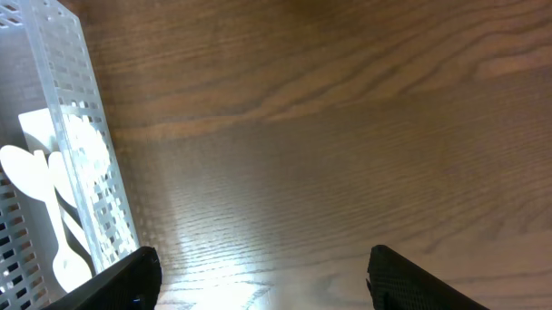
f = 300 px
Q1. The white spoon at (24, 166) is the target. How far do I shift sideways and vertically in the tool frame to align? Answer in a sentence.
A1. It's 23.2 centimetres left and 5.2 centimetres down.

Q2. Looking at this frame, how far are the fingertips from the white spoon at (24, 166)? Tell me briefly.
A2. roughly 30.1 centimetres

